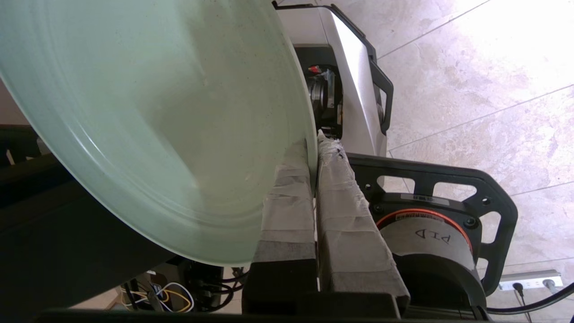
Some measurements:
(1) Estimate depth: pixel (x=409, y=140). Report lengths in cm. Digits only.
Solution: 107.9
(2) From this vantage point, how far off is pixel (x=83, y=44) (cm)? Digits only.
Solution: 16.3
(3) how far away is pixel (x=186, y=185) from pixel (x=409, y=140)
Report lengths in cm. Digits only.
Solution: 103.1
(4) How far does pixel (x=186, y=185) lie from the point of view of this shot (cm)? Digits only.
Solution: 19.5
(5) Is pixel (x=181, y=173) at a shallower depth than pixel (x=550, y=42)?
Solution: yes
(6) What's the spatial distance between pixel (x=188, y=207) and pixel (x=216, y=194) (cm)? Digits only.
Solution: 2.4
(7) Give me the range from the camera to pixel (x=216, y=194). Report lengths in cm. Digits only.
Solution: 18.8
